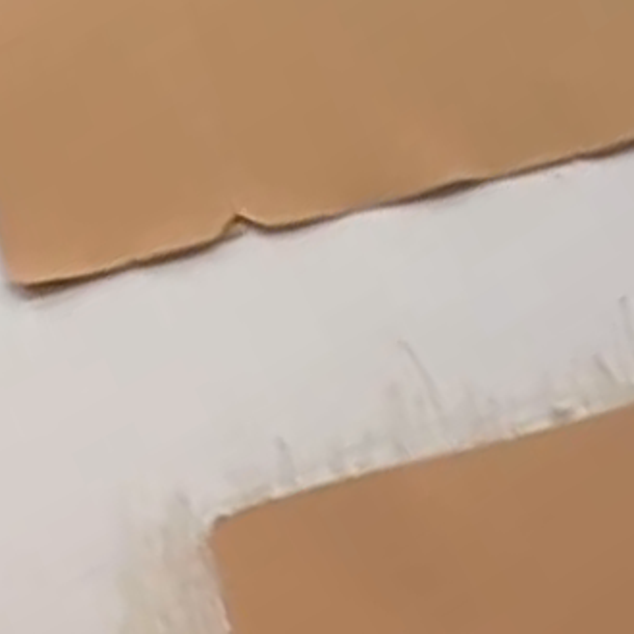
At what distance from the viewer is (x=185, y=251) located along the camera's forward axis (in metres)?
0.420

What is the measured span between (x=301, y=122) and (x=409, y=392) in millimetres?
96

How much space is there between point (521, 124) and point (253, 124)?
0.285ft

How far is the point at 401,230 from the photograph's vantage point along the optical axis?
0.424 m

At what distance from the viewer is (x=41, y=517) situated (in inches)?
15.01

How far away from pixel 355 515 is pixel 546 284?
0.096m

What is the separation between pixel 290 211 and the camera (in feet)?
1.396

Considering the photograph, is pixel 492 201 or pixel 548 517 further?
pixel 492 201

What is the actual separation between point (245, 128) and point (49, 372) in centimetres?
10.3

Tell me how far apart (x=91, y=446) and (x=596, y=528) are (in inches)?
5.76

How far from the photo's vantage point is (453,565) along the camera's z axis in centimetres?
38.4

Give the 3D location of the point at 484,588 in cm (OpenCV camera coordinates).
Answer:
(4.6, 7.6, 38.3)

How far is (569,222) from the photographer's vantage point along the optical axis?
429 millimetres

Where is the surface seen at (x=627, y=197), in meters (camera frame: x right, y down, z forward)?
(0.098, -0.038, 0.437)

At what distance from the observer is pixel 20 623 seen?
1.208ft

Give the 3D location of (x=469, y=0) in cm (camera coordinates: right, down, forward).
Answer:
(5.1, -10.6, 45.6)

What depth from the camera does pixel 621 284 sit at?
16.73 inches

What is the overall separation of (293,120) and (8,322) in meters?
0.113

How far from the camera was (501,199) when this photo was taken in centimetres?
43.2
